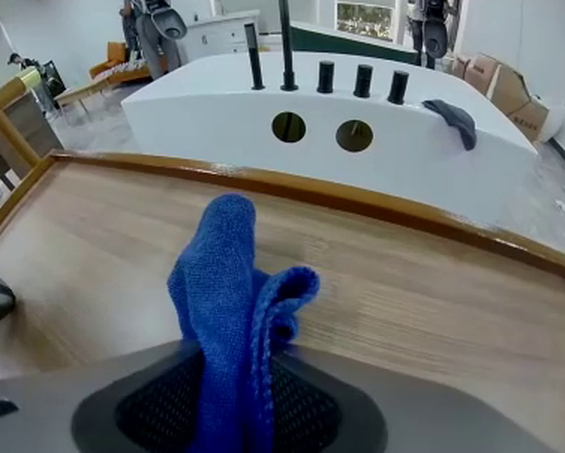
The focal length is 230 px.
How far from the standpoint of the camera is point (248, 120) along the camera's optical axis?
682mm

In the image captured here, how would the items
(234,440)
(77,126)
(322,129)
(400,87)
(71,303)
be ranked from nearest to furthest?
(234,440)
(71,303)
(400,87)
(322,129)
(77,126)

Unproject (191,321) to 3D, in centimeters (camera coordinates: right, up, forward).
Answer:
(-3.8, -4.2, 8.8)

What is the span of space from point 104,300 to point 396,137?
73.2 cm

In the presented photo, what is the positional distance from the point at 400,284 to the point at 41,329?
0.246 m

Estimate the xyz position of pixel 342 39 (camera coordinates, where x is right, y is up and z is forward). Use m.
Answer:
(0.548, 1.501, 1.578)

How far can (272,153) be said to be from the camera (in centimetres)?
76.2

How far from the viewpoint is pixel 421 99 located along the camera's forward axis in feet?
1.981

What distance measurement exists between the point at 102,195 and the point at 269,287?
193 mm

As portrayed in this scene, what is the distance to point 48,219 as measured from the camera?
0.161 m

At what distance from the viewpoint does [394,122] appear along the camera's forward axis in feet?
1.924

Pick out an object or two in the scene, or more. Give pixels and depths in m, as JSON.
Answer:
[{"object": "blue cloth", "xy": [234, 344], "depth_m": 0.083}]

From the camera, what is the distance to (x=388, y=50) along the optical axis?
1589mm

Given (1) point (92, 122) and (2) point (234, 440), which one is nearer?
(2) point (234, 440)

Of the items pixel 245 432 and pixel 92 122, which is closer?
pixel 245 432

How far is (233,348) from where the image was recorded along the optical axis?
0.269 feet

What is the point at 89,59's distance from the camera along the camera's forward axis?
2.675 m

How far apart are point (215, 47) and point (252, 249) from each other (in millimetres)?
3481
